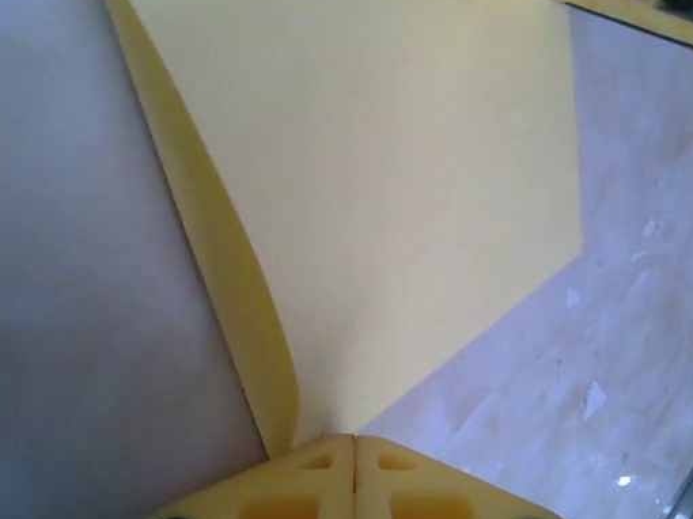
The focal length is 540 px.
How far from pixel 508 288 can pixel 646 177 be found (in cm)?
7.1

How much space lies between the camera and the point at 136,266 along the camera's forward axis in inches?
2.66

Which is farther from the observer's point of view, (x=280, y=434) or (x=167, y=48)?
(x=280, y=434)

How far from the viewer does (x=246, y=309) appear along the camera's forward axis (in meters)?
0.08

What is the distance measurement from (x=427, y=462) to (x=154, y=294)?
0.05 m

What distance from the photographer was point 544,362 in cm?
13.8

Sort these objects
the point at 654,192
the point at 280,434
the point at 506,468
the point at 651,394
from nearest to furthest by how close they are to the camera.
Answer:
the point at 280,434 < the point at 506,468 < the point at 654,192 < the point at 651,394

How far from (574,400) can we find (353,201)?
0.345ft

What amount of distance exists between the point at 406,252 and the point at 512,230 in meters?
0.03

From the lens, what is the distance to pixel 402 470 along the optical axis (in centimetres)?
7.8

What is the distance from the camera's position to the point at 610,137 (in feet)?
0.46

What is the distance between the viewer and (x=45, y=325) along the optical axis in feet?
0.20

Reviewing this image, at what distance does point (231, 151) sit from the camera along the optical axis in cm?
7.3

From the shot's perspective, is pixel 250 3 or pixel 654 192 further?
pixel 654 192

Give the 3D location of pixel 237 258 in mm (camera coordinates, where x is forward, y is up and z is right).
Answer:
(76, 0, -16)

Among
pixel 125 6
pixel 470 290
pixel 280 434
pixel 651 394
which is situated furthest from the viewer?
pixel 651 394

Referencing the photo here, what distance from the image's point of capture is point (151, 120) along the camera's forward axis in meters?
0.07

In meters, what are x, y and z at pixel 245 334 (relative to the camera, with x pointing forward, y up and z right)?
(0.079, -0.011, -0.015)

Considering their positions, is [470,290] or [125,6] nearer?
[125,6]

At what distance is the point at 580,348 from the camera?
5.93 inches

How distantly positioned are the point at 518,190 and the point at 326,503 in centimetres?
7.9

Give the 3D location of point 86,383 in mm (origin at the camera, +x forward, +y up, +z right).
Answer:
(66, -15, -32)
